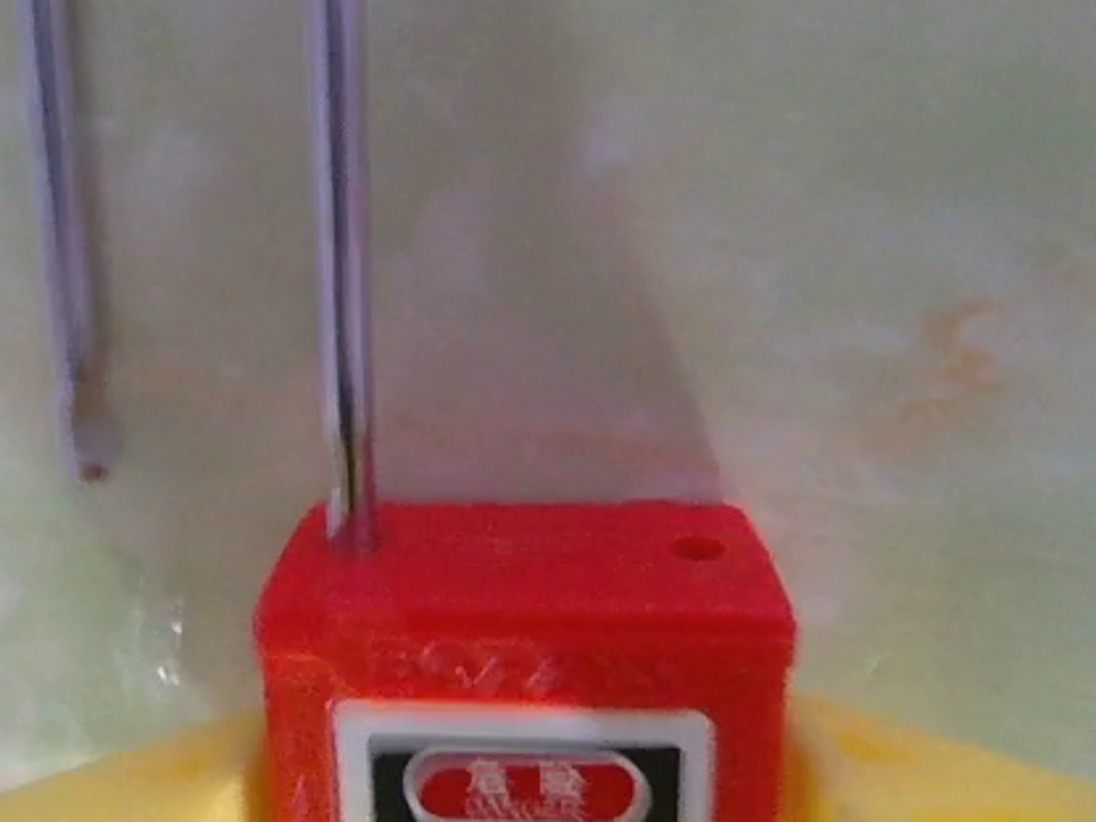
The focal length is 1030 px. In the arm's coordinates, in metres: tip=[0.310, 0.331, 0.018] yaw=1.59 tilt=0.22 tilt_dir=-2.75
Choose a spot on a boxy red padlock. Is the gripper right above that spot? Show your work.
Boxy red padlock: at (525, 699)
Going straight down, the gripper lands at: (524, 754)
Offset right in the picture ≈ 0.001 m
Offset up in the picture ≈ 0.016 m
Picture right, in the arm's axes = (cos(yaw), sin(yaw)) = (cos(1.59), sin(1.59)) = (-0.019, 1.000)
Picture up, in the arm's axes = (-sin(yaw), cos(yaw)) = (-1.000, -0.019)
Move = offset right × picture right + offset up × picture up = 0.001 × (-0.019, 1.000) + 0.016 × (-1.000, -0.019) = (-0.016, 0.001) m
Goal = tip + move = (0.310, 0.331) + (-0.016, 0.001) = (0.294, 0.332) m
Distance to move = √((-0.016)² + 0.001²) = 0.016 m
Lined up (within 0.02 m)? 0.016 < 0.02, so yes
